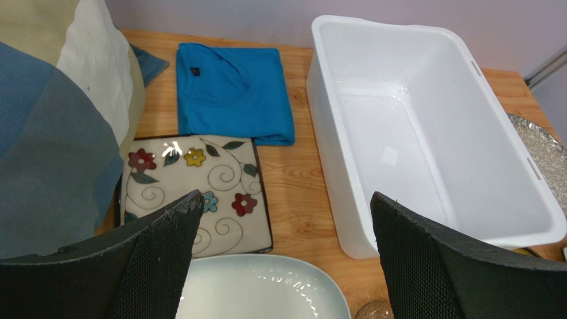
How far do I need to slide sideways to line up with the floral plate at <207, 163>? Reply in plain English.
Measured sideways from the fingers, the position of the floral plate at <207, 163> is 136 mm to the left.
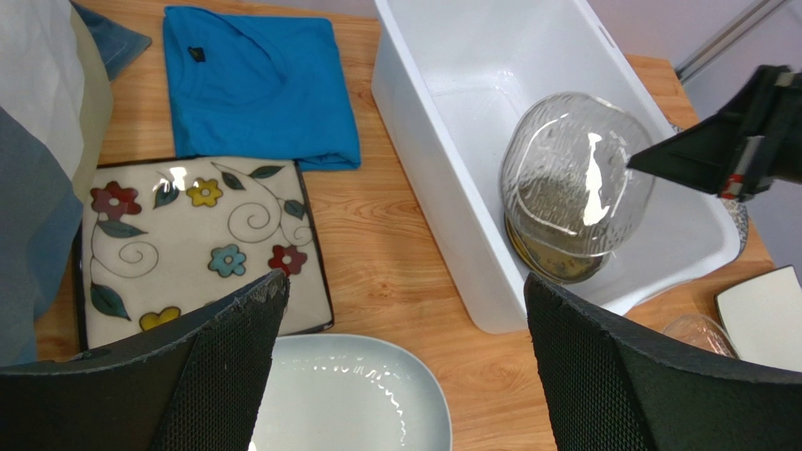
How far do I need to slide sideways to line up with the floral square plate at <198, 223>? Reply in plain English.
Measured sideways from the fingers, the position of the floral square plate at <198, 223> is 218 mm to the left.
